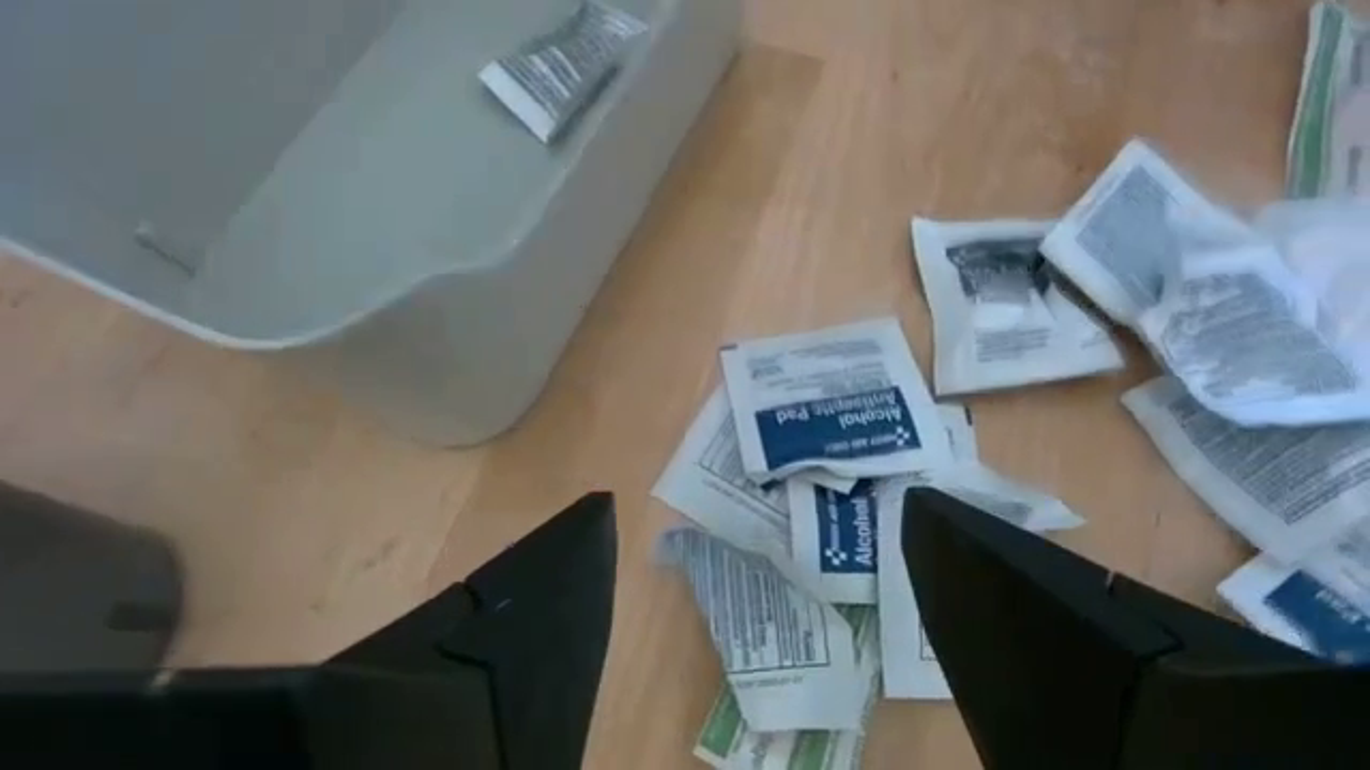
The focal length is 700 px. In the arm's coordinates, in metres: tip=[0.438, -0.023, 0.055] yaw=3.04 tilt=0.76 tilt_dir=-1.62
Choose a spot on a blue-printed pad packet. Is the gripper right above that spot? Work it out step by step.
Blue-printed pad packet: at (831, 407)
Spot straight below the gripper: (748, 569)
Error right in the image ≈ 0.023 m
Error up in the image ≈ 0.040 m
Image right, in the arm's axes = (cos(yaw), sin(yaw)) = (cos(3.04), sin(3.04)) = (-0.995, 0.101)
Image up, in the arm's axes = (-sin(yaw), cos(yaw)) = (-0.101, -0.995)
Move = error right · image right + error up · image up = 0.023 · (-0.995, 0.101) + 0.040 · (-0.101, -0.995) = (-0.027, -0.037) m
Target = tip + move = (0.438, -0.023) + (-0.027, -0.037) = (0.411, -0.060) m
Distance to move = √((-0.027)² + (-0.037)²) = 0.046 m
Lined up (within 0.02 m)? 0.046 ≥ 0.02, so no
